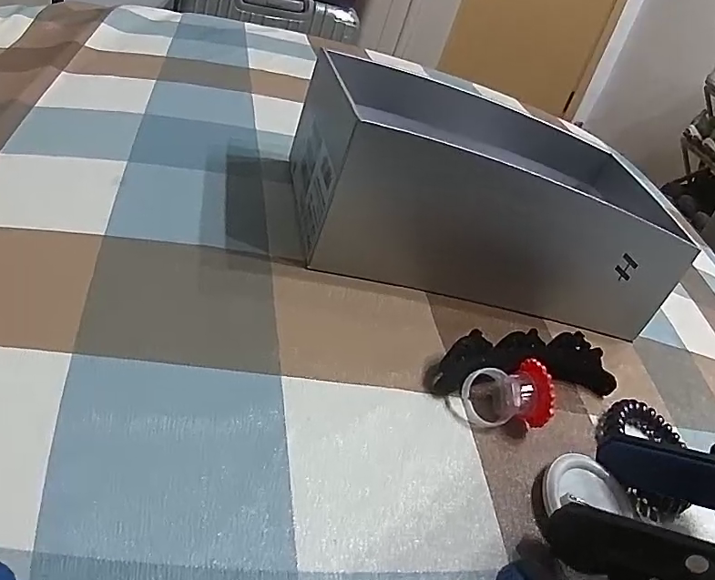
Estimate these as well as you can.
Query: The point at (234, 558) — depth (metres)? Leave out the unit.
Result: 0.118
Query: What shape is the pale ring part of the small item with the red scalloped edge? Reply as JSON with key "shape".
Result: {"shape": "circular"}
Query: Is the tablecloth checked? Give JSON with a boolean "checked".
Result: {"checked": true}
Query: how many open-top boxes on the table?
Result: Just one
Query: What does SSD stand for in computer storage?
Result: Solid-state drive
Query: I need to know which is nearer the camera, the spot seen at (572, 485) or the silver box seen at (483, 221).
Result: spot seen at (572, 485)
